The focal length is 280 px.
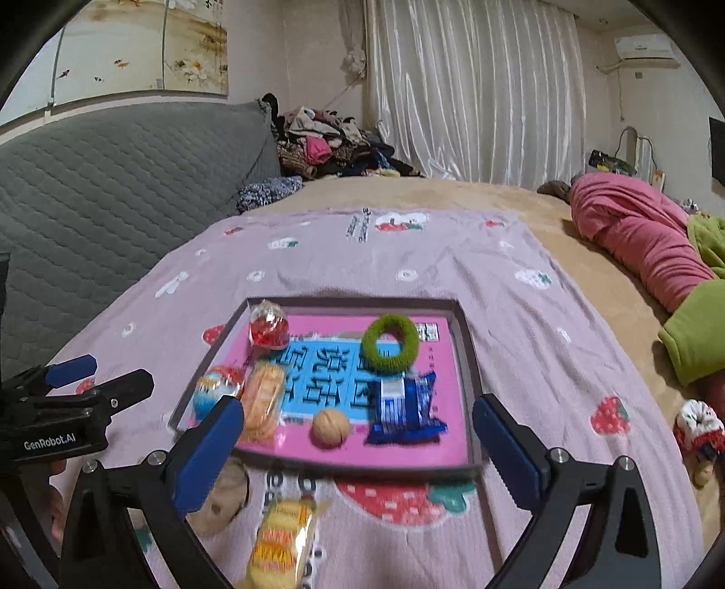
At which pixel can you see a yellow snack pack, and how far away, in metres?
(281, 539), 0.141 metres

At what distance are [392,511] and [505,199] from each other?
1.17 metres

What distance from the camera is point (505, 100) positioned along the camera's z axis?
165.6cm

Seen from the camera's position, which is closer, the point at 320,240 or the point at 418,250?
the point at 418,250

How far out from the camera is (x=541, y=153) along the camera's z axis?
189.9cm

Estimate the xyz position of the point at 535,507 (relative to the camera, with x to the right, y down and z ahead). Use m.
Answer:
(0.050, 0.055, 0.053)

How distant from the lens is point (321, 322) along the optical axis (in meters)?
0.38

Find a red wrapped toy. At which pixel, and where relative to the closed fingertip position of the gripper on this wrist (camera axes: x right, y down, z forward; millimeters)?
[268,326], offset (-109, -25, 185)

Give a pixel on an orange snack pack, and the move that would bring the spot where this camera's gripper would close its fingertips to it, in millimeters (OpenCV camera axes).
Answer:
[263, 399], offset (-95, 43, 120)

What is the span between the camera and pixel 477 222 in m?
0.67

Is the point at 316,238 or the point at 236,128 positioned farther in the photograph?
the point at 236,128

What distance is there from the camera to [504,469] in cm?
7.7

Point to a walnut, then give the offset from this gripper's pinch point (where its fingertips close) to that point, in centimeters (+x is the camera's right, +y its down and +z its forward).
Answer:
[331, 427], offset (-2.5, 5.8, 9.5)

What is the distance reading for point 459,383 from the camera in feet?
0.91

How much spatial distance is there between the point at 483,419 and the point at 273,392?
209 millimetres

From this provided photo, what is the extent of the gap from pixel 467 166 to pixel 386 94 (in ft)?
3.12

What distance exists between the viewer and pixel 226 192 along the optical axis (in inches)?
39.45

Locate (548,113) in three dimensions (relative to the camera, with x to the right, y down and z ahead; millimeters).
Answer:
(1790, -1929, 1632)

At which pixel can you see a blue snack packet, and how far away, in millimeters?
(403, 405), 237 millimeters

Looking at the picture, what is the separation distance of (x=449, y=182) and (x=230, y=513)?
146.4 cm

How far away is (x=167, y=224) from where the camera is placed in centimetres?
71.1

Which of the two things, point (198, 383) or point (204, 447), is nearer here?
point (204, 447)

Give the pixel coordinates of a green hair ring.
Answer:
[389, 344]
